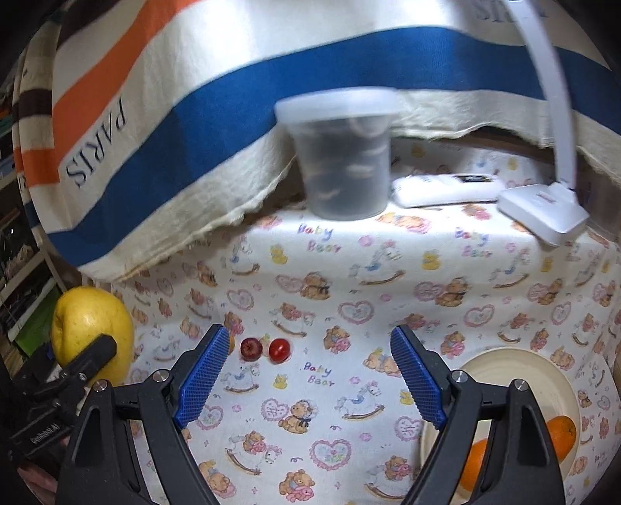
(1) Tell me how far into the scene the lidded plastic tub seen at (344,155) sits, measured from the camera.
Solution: 16.7 centimeters
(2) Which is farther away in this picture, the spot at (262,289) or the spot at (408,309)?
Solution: the spot at (262,289)
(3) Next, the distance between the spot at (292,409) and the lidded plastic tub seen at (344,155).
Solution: 23.3 centimeters
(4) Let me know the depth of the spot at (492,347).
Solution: 20.1 centimeters
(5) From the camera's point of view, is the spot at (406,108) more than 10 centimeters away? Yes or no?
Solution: yes
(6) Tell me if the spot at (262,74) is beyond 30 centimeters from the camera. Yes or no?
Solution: no
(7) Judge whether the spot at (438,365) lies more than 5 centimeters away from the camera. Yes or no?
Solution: yes
